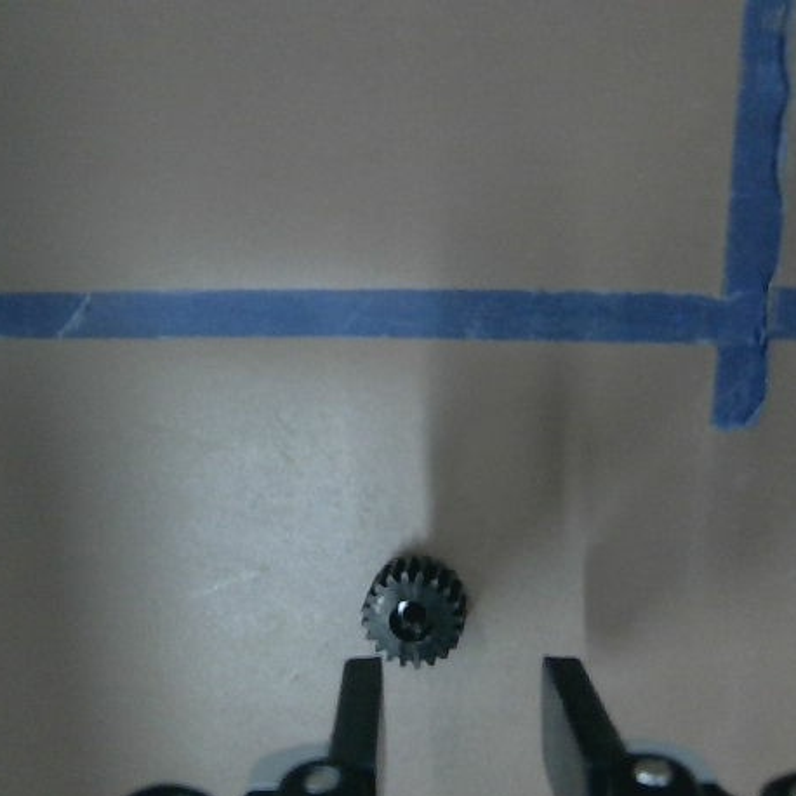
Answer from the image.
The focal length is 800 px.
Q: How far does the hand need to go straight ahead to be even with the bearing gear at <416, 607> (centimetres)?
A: 1.2
